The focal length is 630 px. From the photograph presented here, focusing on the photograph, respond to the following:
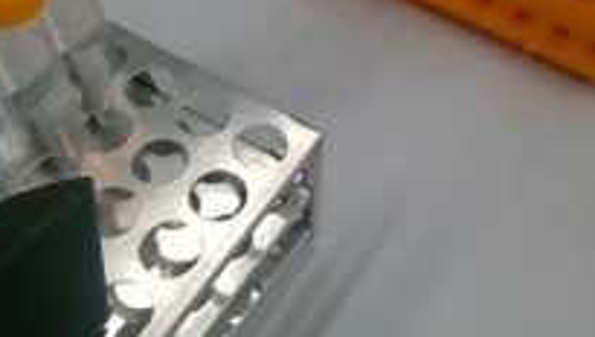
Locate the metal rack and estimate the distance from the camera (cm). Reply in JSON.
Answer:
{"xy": [213, 201], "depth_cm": 20.7}

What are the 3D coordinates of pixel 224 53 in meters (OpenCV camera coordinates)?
(-0.038, -0.061, 0.339)

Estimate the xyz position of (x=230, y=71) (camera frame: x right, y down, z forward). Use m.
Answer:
(-0.034, -0.051, 0.333)

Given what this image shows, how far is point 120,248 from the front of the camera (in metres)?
0.20

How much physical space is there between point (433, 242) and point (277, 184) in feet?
0.33

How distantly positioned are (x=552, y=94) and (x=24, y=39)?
0.26 metres

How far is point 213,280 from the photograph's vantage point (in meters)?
0.20

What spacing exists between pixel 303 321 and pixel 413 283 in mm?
50

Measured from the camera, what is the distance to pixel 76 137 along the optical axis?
21.8 cm

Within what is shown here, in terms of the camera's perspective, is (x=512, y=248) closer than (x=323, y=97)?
Yes

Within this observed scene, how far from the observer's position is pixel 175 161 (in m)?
0.22

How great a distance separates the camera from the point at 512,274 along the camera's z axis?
27.2 cm

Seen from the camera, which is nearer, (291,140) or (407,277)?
(291,140)

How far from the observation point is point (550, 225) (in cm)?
28.5

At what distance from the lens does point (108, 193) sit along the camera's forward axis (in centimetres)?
20.7

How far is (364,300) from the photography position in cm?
26.5

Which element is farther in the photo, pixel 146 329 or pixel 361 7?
pixel 361 7

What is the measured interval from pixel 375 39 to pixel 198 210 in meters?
0.18
